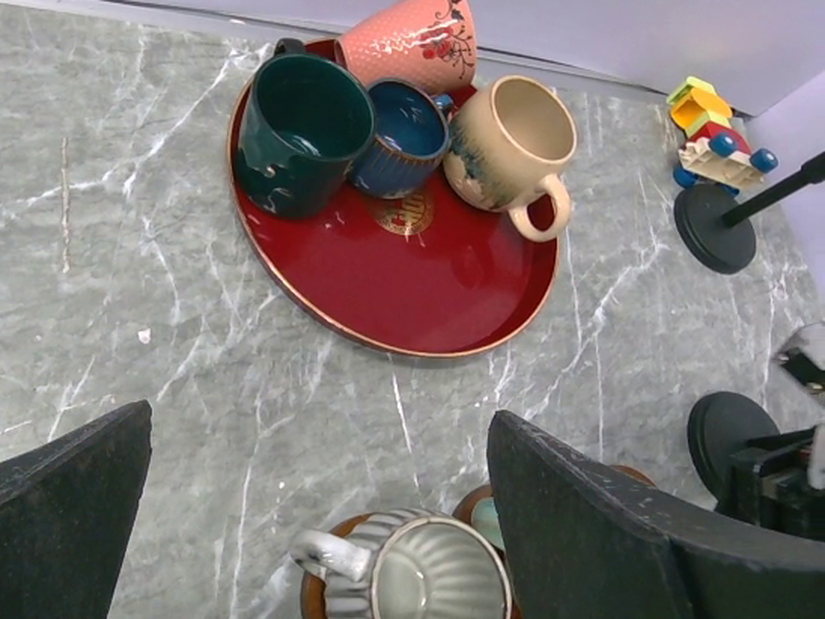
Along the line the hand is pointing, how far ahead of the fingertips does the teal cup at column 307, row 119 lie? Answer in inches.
Roughly 13.4 inches

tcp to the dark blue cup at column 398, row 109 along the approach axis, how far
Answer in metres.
Roughly 0.378 metres

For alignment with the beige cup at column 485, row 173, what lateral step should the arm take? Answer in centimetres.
11.7 centimetres right

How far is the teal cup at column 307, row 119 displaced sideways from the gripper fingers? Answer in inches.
1.0 inches left

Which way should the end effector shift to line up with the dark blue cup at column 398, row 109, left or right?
Right

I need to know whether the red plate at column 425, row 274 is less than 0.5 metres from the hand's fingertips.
Yes

